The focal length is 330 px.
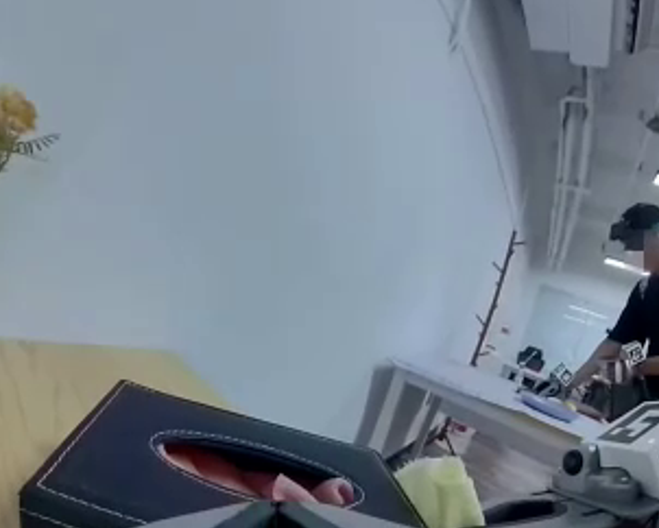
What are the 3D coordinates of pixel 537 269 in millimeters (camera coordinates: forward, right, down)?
(3813, 2514, -24)

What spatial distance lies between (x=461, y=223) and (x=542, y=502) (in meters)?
1.647

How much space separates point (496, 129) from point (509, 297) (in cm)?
187.0

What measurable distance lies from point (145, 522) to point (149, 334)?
48.4 centimetres

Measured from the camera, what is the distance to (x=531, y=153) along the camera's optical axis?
3015 mm

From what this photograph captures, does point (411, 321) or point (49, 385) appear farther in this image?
point (411, 321)

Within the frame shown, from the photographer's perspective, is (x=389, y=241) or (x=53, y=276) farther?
(x=389, y=241)

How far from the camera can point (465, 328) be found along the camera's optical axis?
2254mm

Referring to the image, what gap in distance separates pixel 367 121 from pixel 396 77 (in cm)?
22.8

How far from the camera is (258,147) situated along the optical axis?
639mm

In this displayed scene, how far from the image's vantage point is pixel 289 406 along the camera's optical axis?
2.786 ft

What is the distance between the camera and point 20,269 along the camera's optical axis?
331 millimetres

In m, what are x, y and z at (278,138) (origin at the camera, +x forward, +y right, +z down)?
(0.676, -0.099, -0.260)

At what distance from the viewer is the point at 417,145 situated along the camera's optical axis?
117.0 centimetres

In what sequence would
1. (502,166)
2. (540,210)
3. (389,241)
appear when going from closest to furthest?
(389,241) → (502,166) → (540,210)

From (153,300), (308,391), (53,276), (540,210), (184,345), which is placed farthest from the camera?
(540,210)

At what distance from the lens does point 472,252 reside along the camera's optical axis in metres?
1.949

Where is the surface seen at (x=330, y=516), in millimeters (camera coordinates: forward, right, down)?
(80, 3, 74)

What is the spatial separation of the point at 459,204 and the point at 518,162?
5.028 ft

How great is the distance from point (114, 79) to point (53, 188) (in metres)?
0.183

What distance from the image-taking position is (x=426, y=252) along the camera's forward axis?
1.391 m

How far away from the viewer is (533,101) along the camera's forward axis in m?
2.549

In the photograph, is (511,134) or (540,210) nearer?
(511,134)
